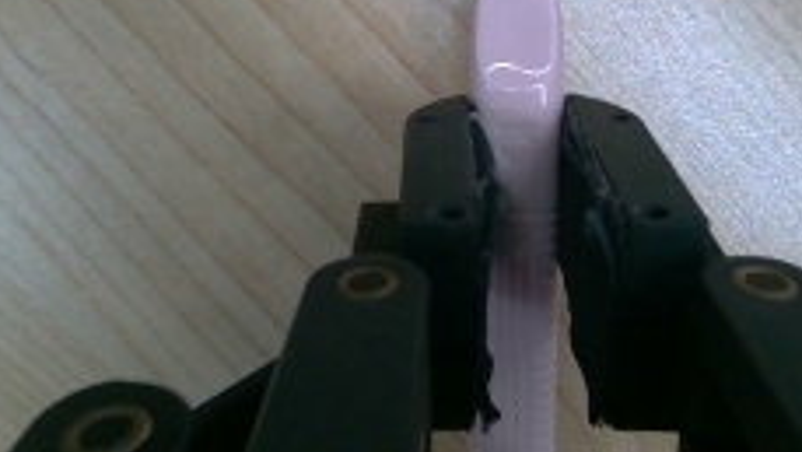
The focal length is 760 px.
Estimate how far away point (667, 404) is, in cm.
7.8
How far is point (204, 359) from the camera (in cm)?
12.7
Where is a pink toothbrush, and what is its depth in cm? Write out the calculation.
Pixel: (516, 12)
Edge pixels: (478, 115), (558, 115)
Span in pixels = 558 - 478 = 80 px
True span: about 1.0 cm
Distance = focal length * true span / span in pixels = 760 * 1.0 / 80 = 9.5 cm
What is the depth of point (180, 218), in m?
0.126
